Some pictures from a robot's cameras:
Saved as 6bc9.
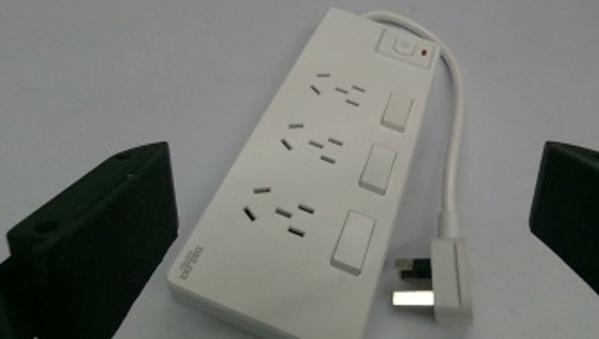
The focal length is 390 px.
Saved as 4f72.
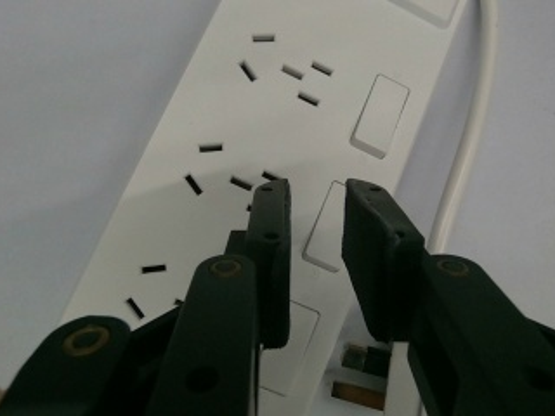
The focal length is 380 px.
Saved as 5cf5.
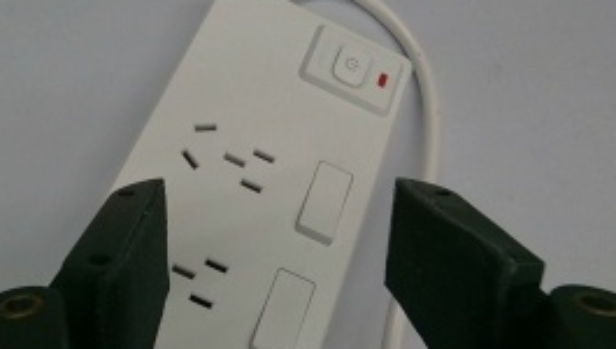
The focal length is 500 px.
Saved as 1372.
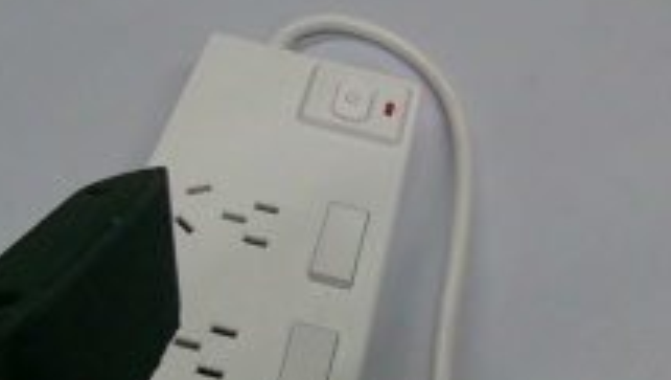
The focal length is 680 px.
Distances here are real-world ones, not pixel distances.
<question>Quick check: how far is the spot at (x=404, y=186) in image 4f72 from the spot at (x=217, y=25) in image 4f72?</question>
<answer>3.8 inches</answer>
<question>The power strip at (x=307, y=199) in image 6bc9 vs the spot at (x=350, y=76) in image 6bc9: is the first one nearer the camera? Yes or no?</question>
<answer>yes</answer>
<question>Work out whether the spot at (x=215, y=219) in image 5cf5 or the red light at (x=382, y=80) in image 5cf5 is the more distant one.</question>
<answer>the red light at (x=382, y=80) in image 5cf5</answer>
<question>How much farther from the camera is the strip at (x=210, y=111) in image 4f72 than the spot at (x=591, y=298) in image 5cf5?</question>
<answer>2.0 inches</answer>
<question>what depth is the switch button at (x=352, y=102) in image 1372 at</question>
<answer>9.8 inches</answer>
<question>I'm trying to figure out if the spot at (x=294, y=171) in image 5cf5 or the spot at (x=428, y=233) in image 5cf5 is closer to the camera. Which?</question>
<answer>the spot at (x=428, y=233) in image 5cf5</answer>
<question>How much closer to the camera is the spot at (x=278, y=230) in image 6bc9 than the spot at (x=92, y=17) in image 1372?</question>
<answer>4.6 inches</answer>
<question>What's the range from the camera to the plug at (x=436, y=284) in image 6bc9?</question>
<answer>6.6 inches</answer>
